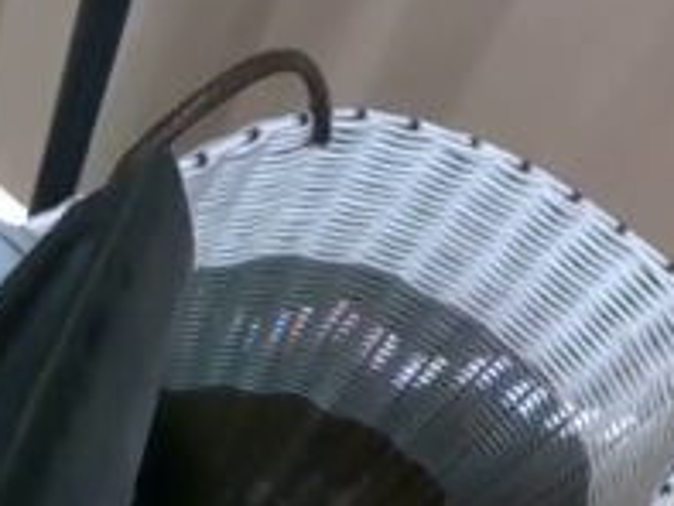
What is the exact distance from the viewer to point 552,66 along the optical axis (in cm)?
95.0

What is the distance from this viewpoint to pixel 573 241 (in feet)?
2.424

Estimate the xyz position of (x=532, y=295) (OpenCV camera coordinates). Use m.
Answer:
(0.139, 0.030, 0.773)

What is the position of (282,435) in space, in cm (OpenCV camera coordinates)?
(-3.9, 14.8, 92.5)

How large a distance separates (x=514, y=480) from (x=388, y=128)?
0.967 ft

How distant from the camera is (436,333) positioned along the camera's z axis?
32.37 inches

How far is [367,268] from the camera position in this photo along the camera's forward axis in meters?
0.800

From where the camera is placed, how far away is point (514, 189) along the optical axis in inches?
28.75

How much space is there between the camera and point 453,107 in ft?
3.247

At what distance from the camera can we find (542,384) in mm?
799

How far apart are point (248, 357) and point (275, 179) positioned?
0.740 ft

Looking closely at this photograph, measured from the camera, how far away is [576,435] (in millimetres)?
781

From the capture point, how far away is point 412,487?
2.974 ft

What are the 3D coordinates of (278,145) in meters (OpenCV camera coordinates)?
(-0.030, -0.063, 0.668)
